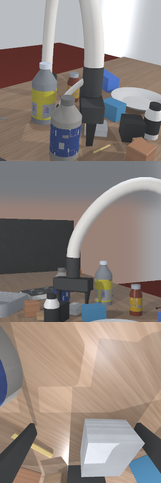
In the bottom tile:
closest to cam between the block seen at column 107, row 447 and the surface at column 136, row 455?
The block seen at column 107, row 447.
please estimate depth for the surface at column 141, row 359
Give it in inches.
2.1 inches.
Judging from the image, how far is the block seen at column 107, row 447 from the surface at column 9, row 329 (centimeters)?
9.7 centimeters.
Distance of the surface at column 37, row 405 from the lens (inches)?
2.7 inches.
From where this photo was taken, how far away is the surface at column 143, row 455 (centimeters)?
11.9 centimeters.
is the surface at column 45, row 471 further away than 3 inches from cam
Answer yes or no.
Yes.
